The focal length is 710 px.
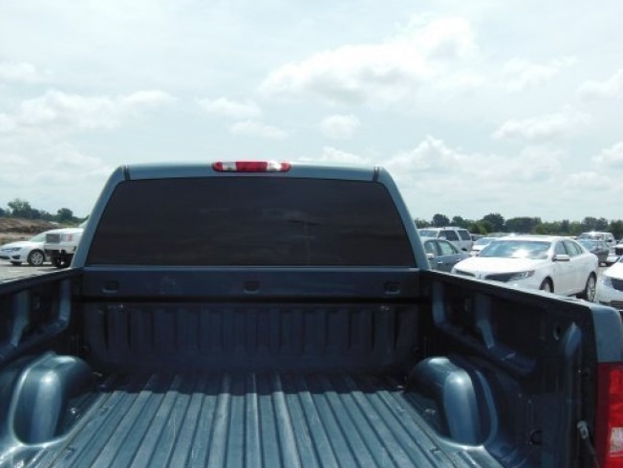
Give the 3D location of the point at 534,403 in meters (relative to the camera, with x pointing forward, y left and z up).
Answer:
(2.77, -0.86, -0.65)

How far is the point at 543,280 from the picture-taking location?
53.6 ft

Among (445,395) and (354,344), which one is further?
(354,344)

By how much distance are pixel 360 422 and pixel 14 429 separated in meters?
1.60

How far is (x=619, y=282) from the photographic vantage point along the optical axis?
14600 mm

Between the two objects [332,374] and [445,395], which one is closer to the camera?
[445,395]

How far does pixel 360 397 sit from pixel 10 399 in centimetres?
180

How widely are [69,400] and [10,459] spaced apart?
23.3 inches

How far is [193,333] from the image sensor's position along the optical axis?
421cm

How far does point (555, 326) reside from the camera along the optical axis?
2648 millimetres

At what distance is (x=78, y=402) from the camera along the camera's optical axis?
11.5ft

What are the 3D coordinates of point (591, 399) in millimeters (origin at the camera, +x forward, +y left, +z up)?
(2390, -924, -549)

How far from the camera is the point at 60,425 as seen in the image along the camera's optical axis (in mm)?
3102

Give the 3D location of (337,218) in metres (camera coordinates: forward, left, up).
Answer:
(4.40, -0.16, 0.09)

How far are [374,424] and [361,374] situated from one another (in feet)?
2.87

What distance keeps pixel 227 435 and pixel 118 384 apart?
40.5 inches

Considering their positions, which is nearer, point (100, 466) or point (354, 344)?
point (100, 466)

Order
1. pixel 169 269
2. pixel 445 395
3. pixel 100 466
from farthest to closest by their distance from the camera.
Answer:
pixel 169 269, pixel 445 395, pixel 100 466

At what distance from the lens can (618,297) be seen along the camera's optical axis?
1452cm

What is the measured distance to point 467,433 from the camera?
3167mm

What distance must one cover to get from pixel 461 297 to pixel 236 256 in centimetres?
137

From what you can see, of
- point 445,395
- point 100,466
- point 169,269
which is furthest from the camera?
point 169,269

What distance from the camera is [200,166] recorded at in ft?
14.1
